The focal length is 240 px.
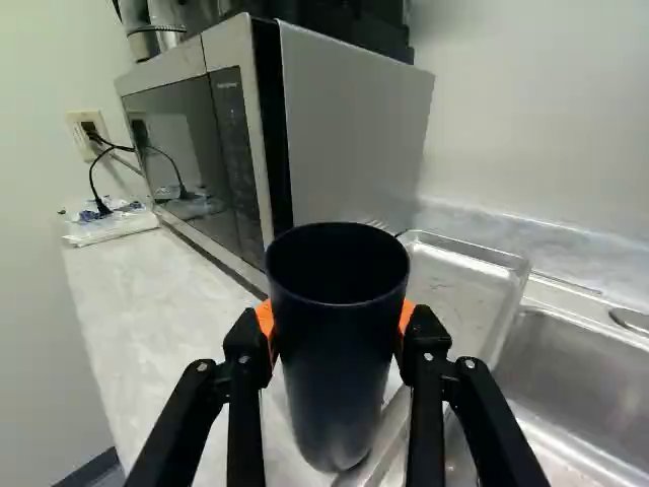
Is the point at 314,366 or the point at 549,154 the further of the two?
the point at 549,154

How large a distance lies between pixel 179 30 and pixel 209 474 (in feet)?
1.952

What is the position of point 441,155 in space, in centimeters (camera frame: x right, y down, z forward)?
(23.2, -21.7, 51.9)

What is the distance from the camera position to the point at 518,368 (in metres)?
0.395

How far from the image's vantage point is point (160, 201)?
52.2 centimetres

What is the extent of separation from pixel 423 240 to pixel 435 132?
0.233 metres

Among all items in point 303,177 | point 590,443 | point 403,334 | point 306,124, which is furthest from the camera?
point 590,443

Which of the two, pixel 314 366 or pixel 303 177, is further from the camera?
pixel 303 177

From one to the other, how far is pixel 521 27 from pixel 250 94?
46.3cm

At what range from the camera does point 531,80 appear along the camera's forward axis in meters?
0.387

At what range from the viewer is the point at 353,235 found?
5.82 inches

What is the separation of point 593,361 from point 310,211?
0.449 meters

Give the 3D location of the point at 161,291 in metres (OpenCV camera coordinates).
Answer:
(-0.277, 0.057, 0.385)

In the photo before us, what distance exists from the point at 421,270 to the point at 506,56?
1.280 ft

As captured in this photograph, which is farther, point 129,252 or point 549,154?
point 129,252

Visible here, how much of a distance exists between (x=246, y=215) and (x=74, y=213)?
20.59 inches

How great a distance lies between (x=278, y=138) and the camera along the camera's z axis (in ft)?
0.774

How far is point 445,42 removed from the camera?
44.1 cm

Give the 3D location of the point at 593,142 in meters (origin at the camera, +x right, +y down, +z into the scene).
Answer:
(0.408, -0.179, 0.366)

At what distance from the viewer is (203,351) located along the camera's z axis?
28.9cm

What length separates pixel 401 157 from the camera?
0.425 meters

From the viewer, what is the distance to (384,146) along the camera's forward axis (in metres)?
0.375

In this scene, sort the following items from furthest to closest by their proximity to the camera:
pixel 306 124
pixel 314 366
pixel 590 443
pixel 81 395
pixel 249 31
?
pixel 81 395 > pixel 590 443 > pixel 306 124 > pixel 249 31 > pixel 314 366
